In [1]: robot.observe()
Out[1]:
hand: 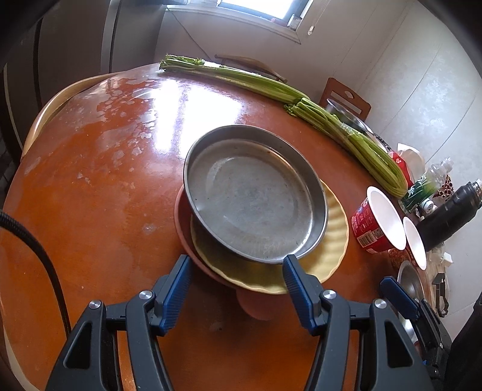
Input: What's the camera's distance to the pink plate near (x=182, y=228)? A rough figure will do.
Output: Approximately 13cm
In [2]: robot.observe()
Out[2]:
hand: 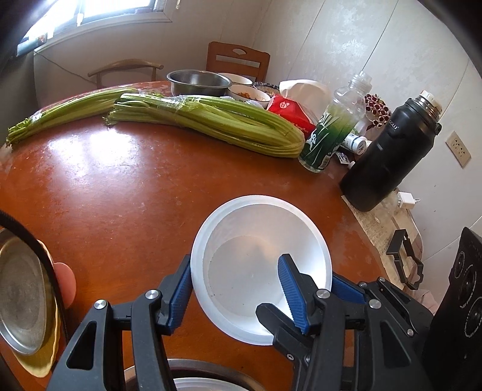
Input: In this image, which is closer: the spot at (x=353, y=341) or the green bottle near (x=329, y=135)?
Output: The spot at (x=353, y=341)
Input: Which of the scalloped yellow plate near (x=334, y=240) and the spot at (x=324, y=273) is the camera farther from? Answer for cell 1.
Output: The scalloped yellow plate near (x=334, y=240)
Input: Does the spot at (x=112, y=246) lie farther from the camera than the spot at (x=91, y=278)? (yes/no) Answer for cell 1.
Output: Yes
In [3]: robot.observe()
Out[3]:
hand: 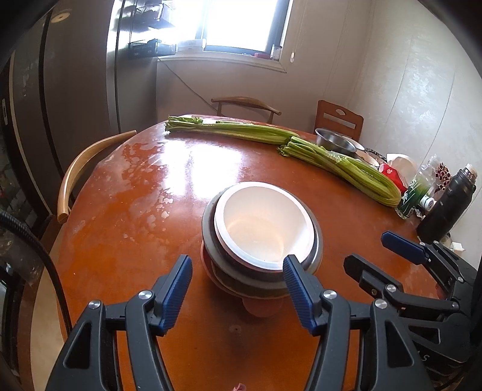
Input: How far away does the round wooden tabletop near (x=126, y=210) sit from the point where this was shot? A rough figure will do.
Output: Approximately 27cm
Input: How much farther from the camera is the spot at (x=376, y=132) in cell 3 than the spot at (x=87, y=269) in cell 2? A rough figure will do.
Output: 82cm
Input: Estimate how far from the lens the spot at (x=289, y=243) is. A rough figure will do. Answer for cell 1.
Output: Approximately 15cm
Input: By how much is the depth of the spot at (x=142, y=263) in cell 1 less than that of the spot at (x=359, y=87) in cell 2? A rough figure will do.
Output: 8cm
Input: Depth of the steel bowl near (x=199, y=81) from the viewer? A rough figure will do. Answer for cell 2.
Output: Approximately 39cm
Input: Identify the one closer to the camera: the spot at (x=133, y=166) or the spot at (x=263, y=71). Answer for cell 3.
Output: The spot at (x=133, y=166)
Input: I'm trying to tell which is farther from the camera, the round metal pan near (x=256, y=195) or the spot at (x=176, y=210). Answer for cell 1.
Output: The round metal pan near (x=256, y=195)
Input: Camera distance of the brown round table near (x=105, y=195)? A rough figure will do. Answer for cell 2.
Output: Approximately 20cm
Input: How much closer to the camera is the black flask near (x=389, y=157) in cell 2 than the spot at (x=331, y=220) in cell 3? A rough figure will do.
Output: 10cm
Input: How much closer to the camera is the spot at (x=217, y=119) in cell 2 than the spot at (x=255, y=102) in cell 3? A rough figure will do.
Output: 85cm
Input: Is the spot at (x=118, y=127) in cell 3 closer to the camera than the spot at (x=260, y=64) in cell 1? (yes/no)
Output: Yes
